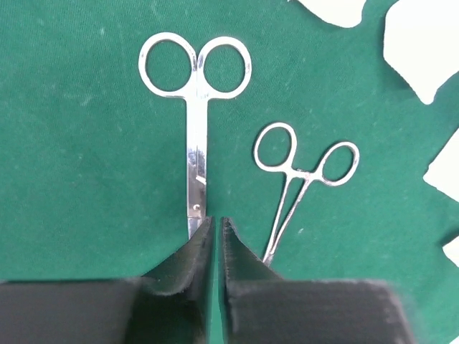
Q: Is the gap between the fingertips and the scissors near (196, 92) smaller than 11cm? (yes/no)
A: Yes
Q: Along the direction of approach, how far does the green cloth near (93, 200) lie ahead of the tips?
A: 0.8cm
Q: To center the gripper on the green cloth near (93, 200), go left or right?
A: Left
